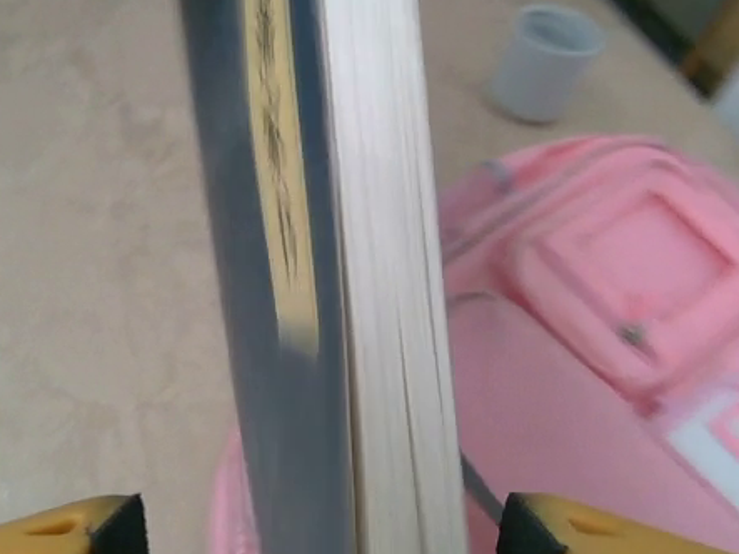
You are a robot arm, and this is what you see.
**What depth would a depth sensor at the camera report for the spot at pixel (191,479)? Give it in cm. Just the number.**
32.0

**depth from camera for the grey cup at pixel (547,59)
Give it in cm. Just the number.**
53.5

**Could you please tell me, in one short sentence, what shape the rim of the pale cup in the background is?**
The rim of the cup is round.

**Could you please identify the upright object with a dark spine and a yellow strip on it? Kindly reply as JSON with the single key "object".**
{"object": "book"}

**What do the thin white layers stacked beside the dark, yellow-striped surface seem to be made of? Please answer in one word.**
Paper

**Estimate the distance between the camera and the spot at pixel (512,171). Give it in cm. Just the number.**
44.9

**Report the point-to-point distance between the spot at pixel (5,259) and the grey cup at pixel (547,59). Give it in cm. Just the number.**
42.7

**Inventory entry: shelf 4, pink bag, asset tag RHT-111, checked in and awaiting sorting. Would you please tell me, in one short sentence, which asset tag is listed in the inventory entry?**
The listed asset tag is RHT-111.

